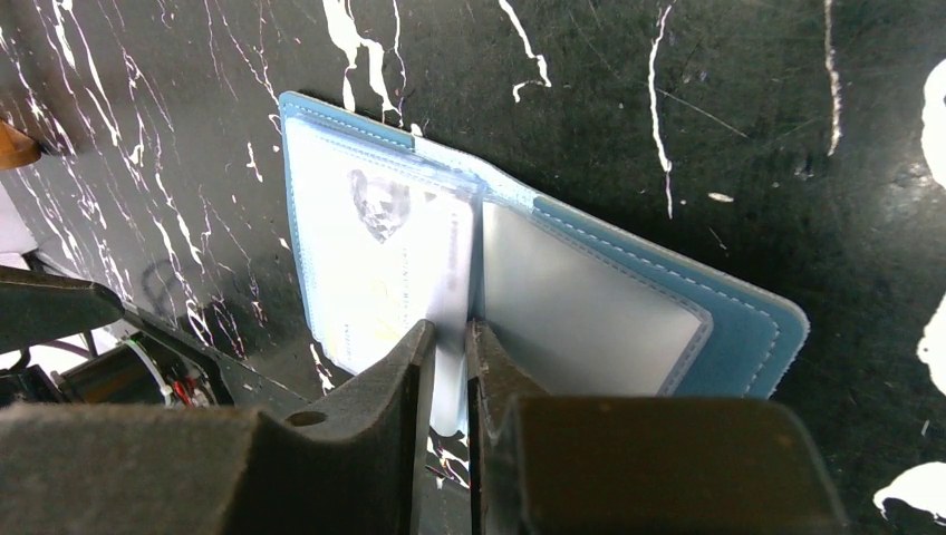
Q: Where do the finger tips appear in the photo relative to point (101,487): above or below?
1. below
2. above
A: 2. above
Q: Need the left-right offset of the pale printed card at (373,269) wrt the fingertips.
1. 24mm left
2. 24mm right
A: 1. 24mm left
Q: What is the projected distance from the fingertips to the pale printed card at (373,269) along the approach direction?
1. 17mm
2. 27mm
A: 1. 17mm
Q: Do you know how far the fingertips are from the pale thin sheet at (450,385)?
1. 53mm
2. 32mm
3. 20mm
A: 3. 20mm
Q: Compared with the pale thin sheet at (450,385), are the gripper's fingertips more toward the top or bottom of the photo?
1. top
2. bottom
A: 1. top
